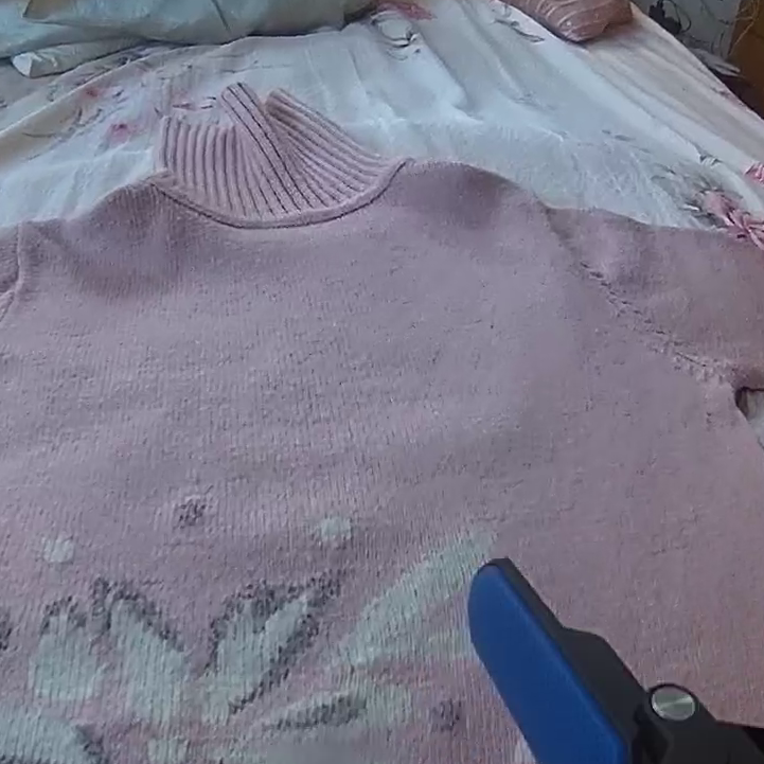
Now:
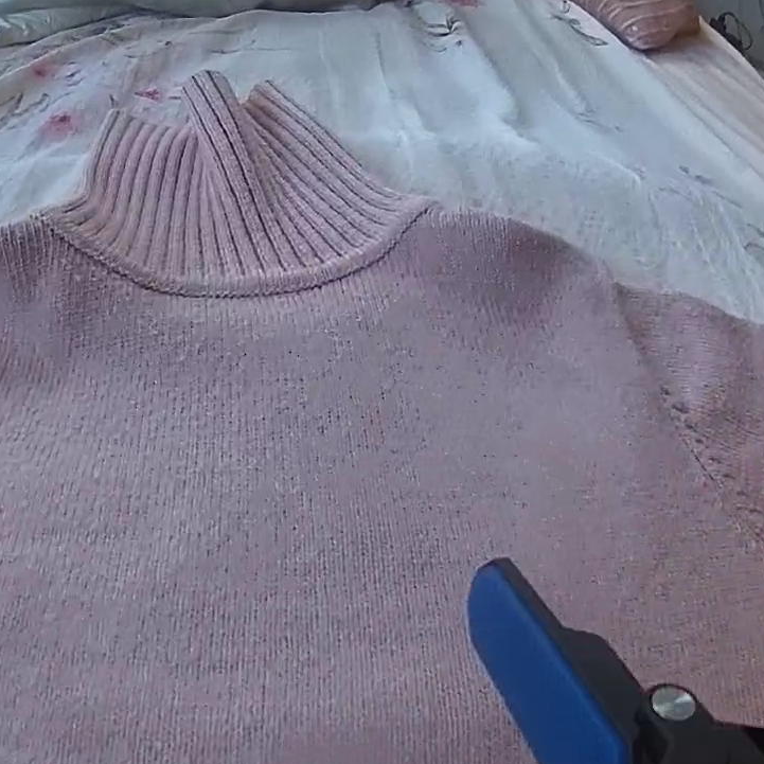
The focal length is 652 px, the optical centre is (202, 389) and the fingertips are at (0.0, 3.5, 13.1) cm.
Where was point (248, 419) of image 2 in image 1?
[308, 292]
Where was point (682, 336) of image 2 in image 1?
[597, 234]
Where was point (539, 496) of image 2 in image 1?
[503, 322]
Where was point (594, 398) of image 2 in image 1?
[533, 267]
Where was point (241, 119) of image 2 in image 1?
[267, 115]
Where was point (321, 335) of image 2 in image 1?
[346, 242]
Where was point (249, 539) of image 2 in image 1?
[323, 354]
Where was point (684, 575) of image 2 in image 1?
[609, 363]
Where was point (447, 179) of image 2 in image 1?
[417, 147]
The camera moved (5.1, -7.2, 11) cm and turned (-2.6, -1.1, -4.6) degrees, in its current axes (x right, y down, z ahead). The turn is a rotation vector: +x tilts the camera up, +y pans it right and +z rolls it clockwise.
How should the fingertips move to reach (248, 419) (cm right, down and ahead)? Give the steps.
In image 1: (308, 292)
Lens distortion: small
Corrected for the turn = (308, 292) rotated by (2.6, 1.1, 4.6) degrees = (330, 271)
Disparity in y = 271 - 419 = -148 px
Pixels from centre = 271 - 389 = -118 px
Depth = (focal length · move down - pixels from centre · move ahead) / disparity = (652 · (-7.2) - (-118) · 11) / (-148) = (-4694.4 - (-1298)) / (-148) = -3396.4 / (-148) = 22.9 cm
Right of the camera = (x - centre x) · depth / focal length = (248 - 202) · 22.9 / 652 = 1.6 cm
Down from the camera = (y - centre y) · depth / focal length = (419 - 389) · 22.9 / 652 = 1.1 cm
From the fingertips = (right, down, depth) - fingertips = (1.6, 1.1, 22.9) - (0.0, 3.5, 13.1) = (1.6, -2.4, 9.8) cm
If I closed now, would that point be between the fingertips? no
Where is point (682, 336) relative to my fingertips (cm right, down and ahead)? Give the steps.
In image 1: (597, 234)
Lens distortion: too large to triangulate
Depth ≈ 24.3 cm
Right of the camera ≈ 22.5 cm
Down from the camera ≈ -2.5 cm
From the fingertips = (right, down, depth) - fingertips = (22.5, -2.5, 24.3) - (0.0, 3.5, 13.1) = (22.5, -6.0, 11.2) cm
If I closed now, would that point be between the fingertips? no
